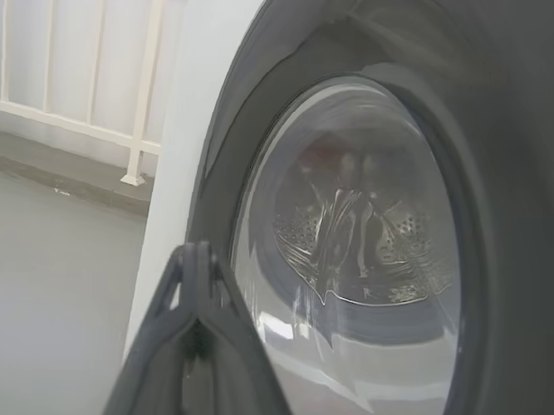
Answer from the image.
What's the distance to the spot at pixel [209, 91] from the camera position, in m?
Roughly 0.442 meters.

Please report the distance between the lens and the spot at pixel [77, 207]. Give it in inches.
I'd say 50.7 inches.

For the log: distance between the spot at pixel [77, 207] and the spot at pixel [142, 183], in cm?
Around 24.6 centimeters.

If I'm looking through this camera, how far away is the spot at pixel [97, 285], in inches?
The spot at pixel [97, 285] sits about 38.4 inches away.

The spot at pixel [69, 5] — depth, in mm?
Maybe 1206 millimeters.

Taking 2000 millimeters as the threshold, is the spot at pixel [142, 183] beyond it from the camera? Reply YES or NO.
NO

